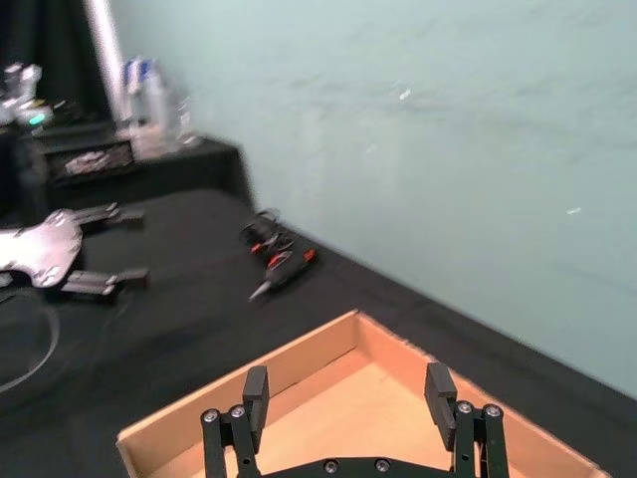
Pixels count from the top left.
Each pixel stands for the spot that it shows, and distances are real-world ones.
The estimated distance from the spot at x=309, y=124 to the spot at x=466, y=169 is 0.45 m.
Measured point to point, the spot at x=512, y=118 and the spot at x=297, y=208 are 0.67 m apart.
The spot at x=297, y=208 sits 1.14 m from the camera.
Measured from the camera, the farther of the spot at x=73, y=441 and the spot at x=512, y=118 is the spot at x=512, y=118.
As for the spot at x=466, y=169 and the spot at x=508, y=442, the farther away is the spot at x=466, y=169.
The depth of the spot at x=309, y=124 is 0.98 m.
